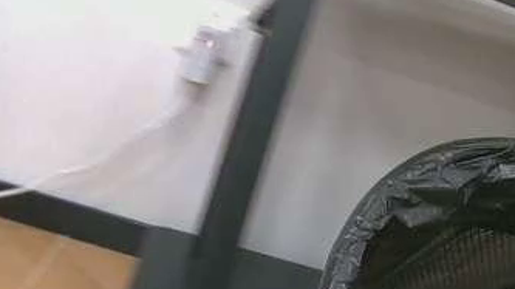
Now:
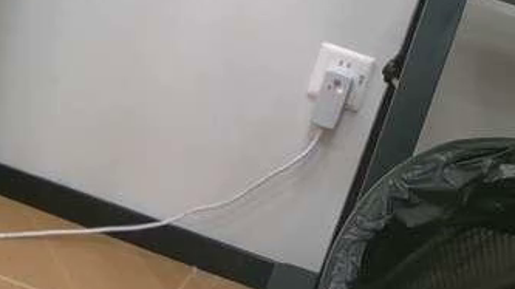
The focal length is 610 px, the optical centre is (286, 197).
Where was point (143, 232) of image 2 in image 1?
[1, 200]
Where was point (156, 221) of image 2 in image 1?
[17, 188]
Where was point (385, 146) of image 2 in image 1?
[255, 96]
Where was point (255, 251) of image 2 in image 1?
[128, 215]
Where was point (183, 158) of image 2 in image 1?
[43, 118]
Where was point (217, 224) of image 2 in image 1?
[85, 189]
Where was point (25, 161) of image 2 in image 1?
out of view
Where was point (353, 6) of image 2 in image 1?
out of view
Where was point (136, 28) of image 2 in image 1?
out of view
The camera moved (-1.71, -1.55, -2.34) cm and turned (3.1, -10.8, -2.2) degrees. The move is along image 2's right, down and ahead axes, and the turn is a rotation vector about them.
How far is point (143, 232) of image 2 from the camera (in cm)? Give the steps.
Same point in image 1: (1, 200)
Lens distortion: small
Corrected for the turn = (1, 200) rotated by (-3.1, 10.8, 2.2) degrees = (130, 224)
Parallax in x = 130 − 143 = -13 px
Pixels from centre = 130 − 286 = -156 px
Depth = (focal length × move right − pixels from centre × move ahead) / parallax = (610 × (-1.71) − (-156) × (-2.34)) / (-13) = (-1043.1 − 365.04) / (-13) = -1408.14 / (-13) = 108.3 cm
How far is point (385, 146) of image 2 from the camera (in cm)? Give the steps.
Same point in image 1: (255, 96)
Lens distortion: small
Corrected for the turn = (255, 96) rotated by (-3.1, 10.8, 2.2) degrees = (374, 130)
Parallax in y = 130 − 146 = -16 px
Pixels from centre = 130 − 197 = -67 px
Depth = (focal length × move down − pixels from centre × move ahead) / parallax = (610 × (-1.55) − (-67) × (-2.34)) / (-16) = (-945.5 − 156.78) / (-16) = -1102.28 / (-16) = 68.9 cm
